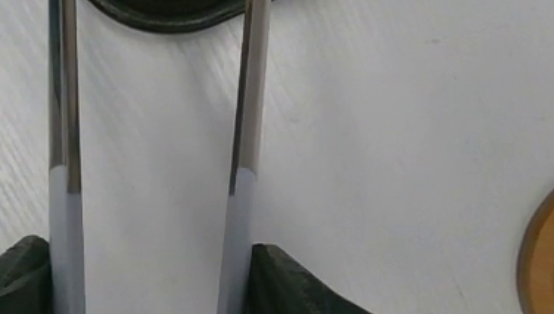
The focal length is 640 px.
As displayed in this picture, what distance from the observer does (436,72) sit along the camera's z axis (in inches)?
9.68

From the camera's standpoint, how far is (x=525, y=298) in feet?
0.858

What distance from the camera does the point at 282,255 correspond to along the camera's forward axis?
134 mm

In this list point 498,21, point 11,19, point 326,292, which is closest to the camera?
point 326,292

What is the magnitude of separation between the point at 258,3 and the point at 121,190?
0.083 metres

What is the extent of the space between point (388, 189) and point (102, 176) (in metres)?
0.107

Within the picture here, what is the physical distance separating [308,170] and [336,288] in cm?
4.8

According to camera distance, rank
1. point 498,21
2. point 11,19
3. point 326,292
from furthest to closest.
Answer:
point 498,21, point 11,19, point 326,292

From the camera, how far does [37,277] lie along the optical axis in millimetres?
116

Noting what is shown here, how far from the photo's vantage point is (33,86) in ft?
0.723

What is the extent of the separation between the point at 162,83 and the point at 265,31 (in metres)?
0.041

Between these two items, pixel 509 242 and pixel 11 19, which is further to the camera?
pixel 509 242

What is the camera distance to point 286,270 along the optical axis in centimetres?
12.2

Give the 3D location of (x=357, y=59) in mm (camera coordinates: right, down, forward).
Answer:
(28, -35, 240)

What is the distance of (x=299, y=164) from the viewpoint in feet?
0.793

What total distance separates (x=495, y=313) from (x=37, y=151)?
18.7cm

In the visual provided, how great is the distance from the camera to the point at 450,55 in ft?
0.806

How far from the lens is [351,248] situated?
250mm

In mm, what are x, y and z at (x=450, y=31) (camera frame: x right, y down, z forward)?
(60, -45, 245)

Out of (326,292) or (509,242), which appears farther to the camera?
(509,242)

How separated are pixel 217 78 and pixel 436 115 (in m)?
0.082

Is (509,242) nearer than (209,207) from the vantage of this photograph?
No

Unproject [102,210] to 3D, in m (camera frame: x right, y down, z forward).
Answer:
(-0.066, 0.020, 0.231)
